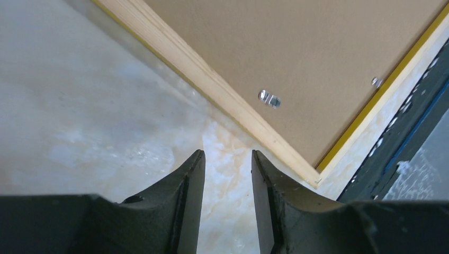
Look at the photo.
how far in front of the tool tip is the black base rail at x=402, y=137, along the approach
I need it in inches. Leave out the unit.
4.9
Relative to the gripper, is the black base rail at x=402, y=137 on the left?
No.
